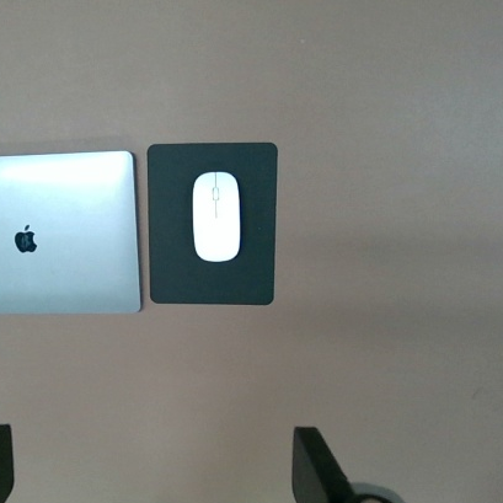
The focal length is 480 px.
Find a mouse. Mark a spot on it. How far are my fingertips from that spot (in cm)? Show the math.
Where the fingertips would meet: pixel (152, 451), depth ≈ 16.4 cm
Mouse: pixel (215, 192), depth ≈ 58.9 cm
Forward = object depth - fingertip depth = 58.9 - 16.4 = 42.5 cm
Right of the fingertips ≈ 5.2 cm
Down from the fingertips ≈ -15.9 cm
Straight-line distance = √(forward² + right² + down²) = √(42.5² + 5.2² + (-15.9)²) = 45.7 cm
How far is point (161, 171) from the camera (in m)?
0.609
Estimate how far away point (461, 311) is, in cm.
61.0
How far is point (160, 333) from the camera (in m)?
0.652
